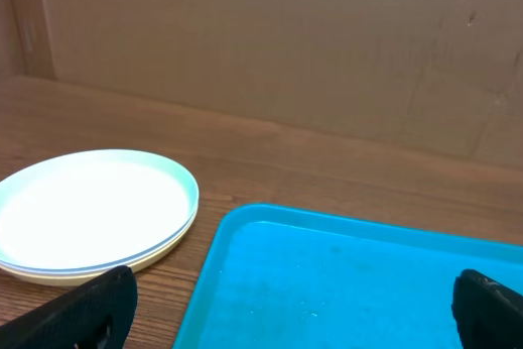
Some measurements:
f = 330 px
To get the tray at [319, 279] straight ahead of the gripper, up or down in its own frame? down
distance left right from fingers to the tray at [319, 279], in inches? 0.9 inches right
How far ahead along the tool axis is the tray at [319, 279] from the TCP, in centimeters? 15.9 centimeters
